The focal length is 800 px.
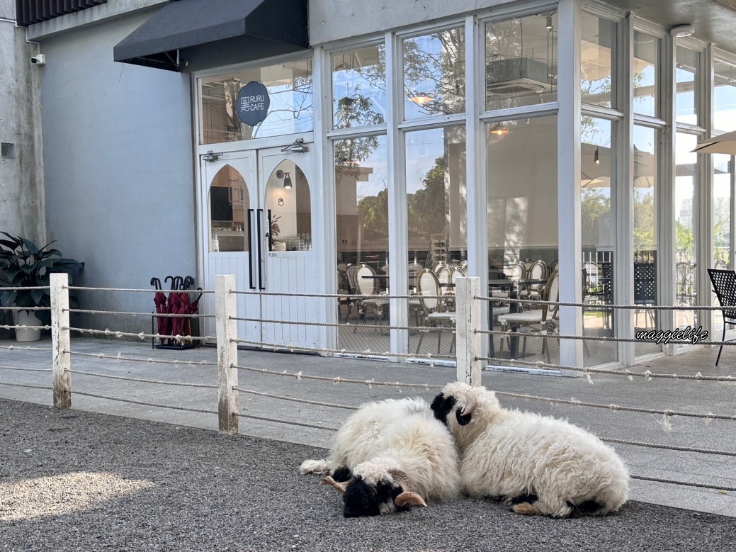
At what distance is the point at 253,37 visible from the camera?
9.21 m

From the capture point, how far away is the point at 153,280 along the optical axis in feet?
32.5

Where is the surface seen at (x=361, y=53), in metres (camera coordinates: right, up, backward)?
(-0.07, 2.42, -8.73)

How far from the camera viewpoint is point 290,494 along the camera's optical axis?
4.08 meters

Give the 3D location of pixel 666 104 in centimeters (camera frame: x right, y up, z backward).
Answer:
(317, 182, -852)

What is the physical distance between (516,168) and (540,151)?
1.04 ft

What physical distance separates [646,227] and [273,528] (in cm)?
599

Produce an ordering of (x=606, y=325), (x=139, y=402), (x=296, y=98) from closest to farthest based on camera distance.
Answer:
(x=139, y=402) < (x=606, y=325) < (x=296, y=98)

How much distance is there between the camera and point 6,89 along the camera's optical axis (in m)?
11.6

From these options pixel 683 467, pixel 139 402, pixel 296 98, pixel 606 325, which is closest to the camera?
pixel 683 467

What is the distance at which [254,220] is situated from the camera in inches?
376

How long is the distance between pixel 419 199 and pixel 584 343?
88.8 inches

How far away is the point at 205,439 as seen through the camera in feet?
17.4

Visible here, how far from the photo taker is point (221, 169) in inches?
393

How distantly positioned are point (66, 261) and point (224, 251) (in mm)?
2738

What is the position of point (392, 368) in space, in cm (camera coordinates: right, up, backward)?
(25, -94, -811)

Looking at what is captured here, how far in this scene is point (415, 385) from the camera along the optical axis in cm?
469

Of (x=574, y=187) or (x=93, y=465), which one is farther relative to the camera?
(x=574, y=187)

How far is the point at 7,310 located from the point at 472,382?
9.15m

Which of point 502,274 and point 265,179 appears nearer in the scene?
point 502,274

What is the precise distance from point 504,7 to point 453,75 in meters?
0.84

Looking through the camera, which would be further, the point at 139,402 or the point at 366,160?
the point at 366,160

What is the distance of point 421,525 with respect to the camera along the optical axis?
3527 mm
